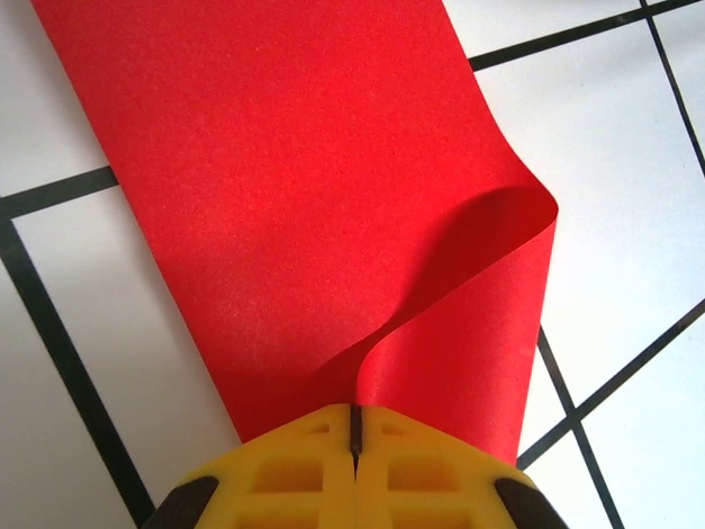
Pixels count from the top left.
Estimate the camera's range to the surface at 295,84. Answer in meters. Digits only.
0.099

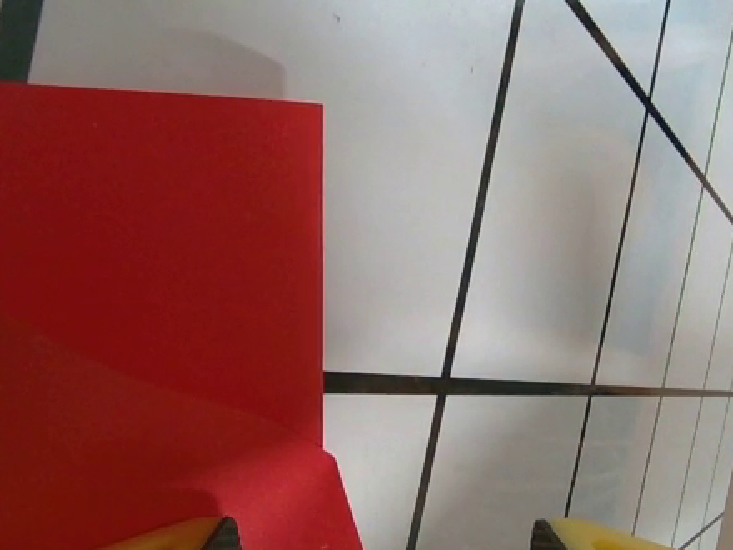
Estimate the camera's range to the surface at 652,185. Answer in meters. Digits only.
0.245

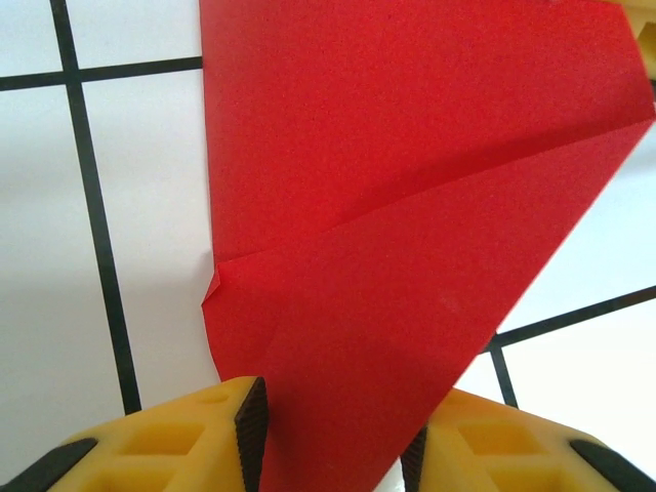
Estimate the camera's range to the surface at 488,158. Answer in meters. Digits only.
0.096

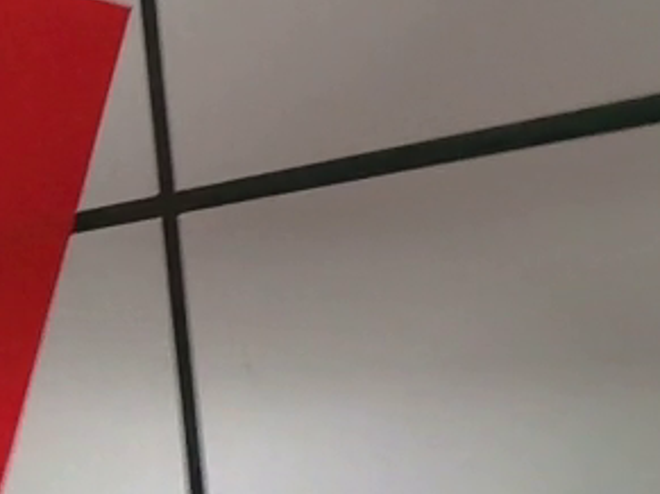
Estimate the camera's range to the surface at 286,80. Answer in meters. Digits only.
0.144

